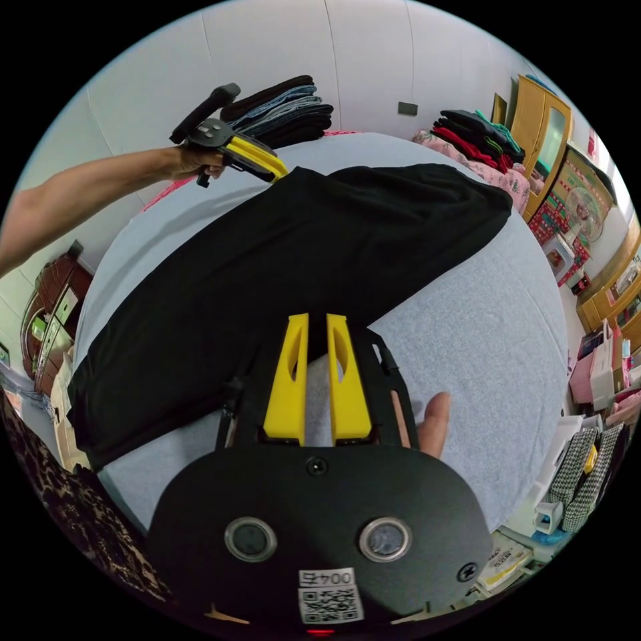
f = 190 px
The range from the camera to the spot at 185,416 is 16.0 cm.
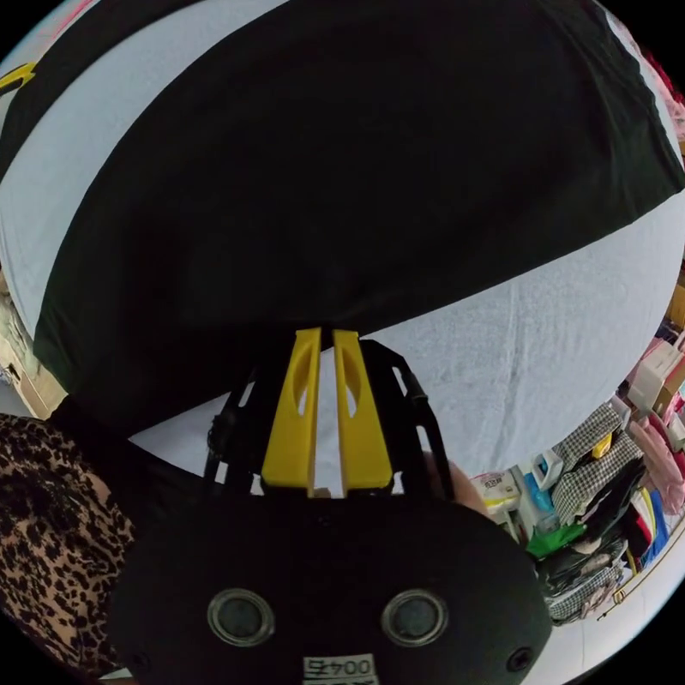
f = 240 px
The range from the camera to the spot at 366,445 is 7.0 cm.
